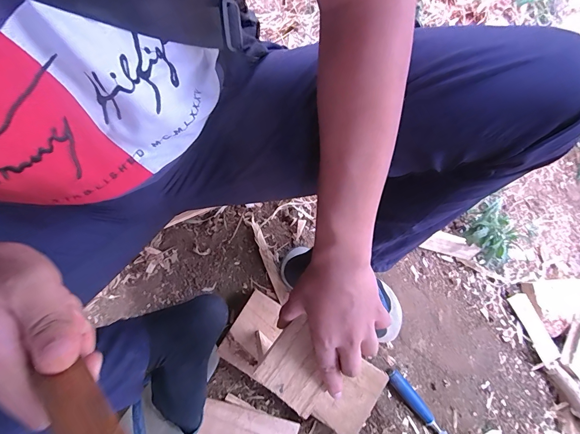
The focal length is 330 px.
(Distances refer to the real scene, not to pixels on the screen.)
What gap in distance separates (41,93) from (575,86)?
37.4 centimetres

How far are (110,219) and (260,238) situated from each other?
0.984 ft

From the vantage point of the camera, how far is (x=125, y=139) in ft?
0.830

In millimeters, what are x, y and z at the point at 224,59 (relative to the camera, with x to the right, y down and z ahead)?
(-61, -147, 308)

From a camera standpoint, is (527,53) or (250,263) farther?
(250,263)

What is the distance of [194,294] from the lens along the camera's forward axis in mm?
591

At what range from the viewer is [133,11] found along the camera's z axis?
0.214 meters

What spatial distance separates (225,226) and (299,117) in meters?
0.358

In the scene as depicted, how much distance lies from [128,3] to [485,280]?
79.7cm

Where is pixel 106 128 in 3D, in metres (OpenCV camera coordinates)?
(-0.136, -0.065, 0.245)

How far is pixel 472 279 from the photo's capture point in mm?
718

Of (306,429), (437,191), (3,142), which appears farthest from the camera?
(306,429)

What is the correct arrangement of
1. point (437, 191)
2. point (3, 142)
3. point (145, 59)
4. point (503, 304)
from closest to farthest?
point (3, 142)
point (145, 59)
point (437, 191)
point (503, 304)

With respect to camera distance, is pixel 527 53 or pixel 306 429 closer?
pixel 527 53

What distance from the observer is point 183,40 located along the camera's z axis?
26.2cm

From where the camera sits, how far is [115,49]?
215mm

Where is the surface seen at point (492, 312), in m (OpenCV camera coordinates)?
(0.441, 0.209, 0.719)

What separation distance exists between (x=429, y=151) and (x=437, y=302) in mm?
481

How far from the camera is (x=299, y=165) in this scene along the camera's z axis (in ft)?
1.056

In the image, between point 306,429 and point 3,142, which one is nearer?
point 3,142

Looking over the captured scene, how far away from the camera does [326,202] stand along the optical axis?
0.283 m

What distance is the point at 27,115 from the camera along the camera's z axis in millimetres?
201

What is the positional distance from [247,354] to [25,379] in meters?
0.395
